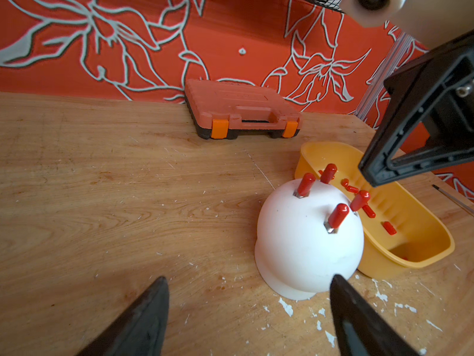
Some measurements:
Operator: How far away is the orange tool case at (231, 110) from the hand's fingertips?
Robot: 380 mm
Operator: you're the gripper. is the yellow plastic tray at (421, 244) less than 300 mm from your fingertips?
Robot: No
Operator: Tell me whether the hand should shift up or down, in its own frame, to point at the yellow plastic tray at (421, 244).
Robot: Down
